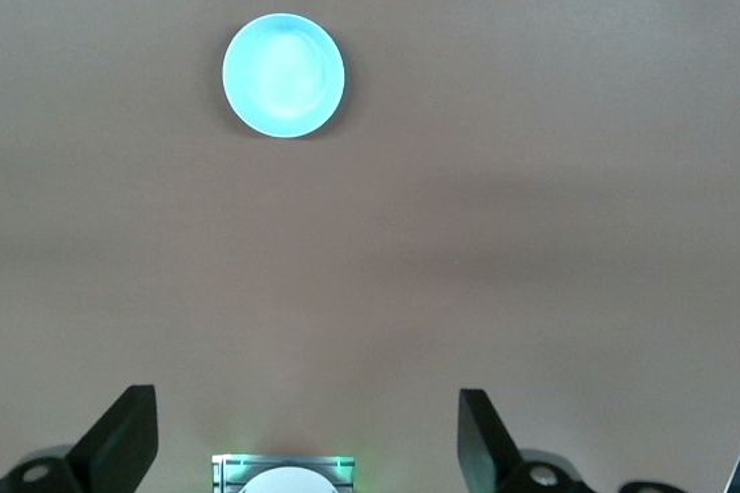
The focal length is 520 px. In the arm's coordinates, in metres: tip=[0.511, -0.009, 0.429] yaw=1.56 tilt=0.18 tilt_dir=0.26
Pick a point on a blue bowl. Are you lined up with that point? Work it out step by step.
Blue bowl: pixel (282, 68)
Spot straight below the gripper: (312, 156)
Offset right in the picture ≈ -0.029 m
Offset up in the picture ≈ 0.096 m
Picture right, in the arm's axes = (cos(yaw), sin(yaw)) = (cos(1.56), sin(1.56)) = (0.011, 1.000)
Picture up, in the arm's axes = (-sin(yaw), cos(yaw)) = (-1.000, 0.011)
Move = offset right × picture right + offset up × picture up = -0.029 × (0.011, 1.000) + 0.096 × (-1.000, 0.011) = (-0.096, -0.028) m
New position = tip + move = (0.511, -0.009) + (-0.096, -0.028) = (0.415, -0.037) m
Length of the move = √((-0.096)² + (-0.028)²) = 0.100 m
Lined up (within 0.02 m)? 0.100 ≥ 0.02, so no
